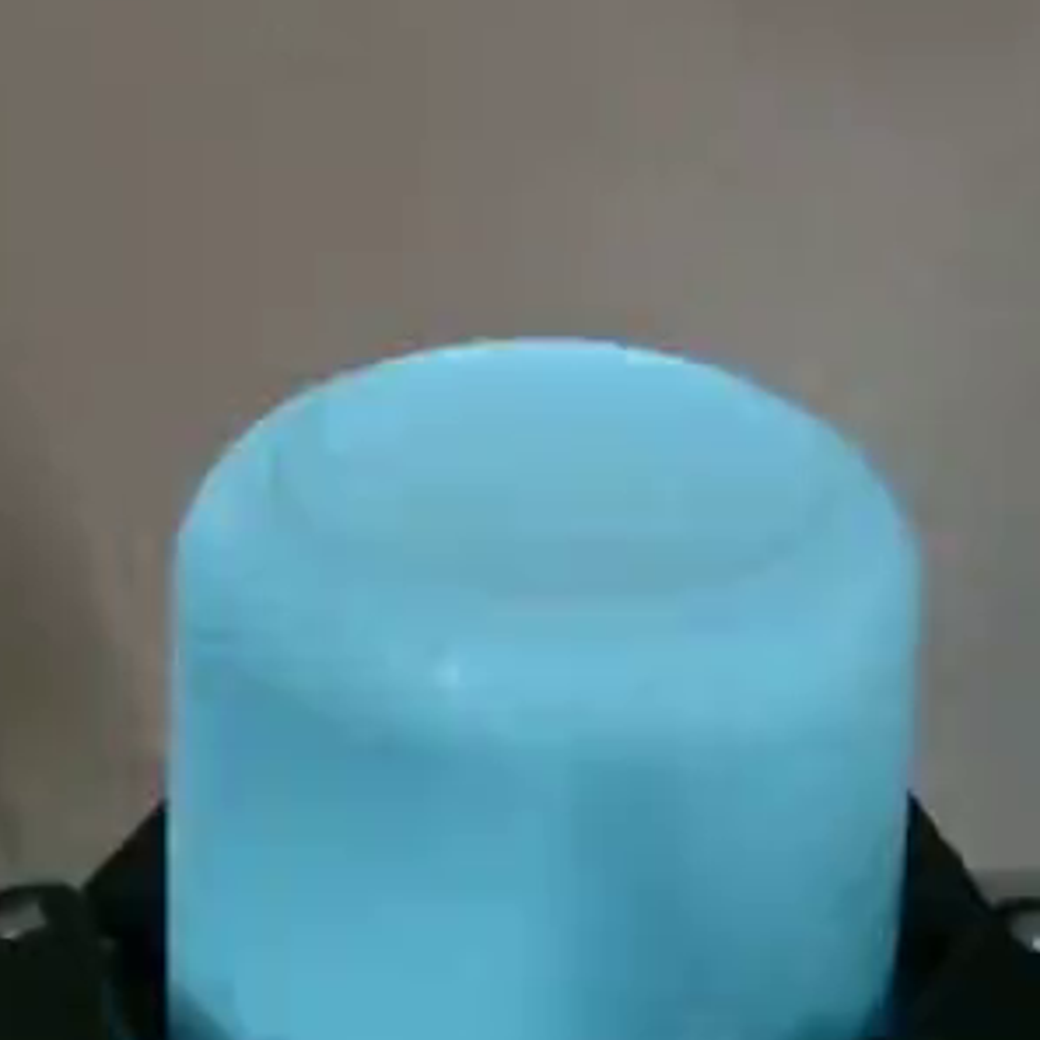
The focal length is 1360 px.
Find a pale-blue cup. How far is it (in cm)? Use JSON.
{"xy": [544, 621], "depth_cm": 8.3}
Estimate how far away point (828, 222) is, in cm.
34.4
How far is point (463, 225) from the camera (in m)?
0.363
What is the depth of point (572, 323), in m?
0.369
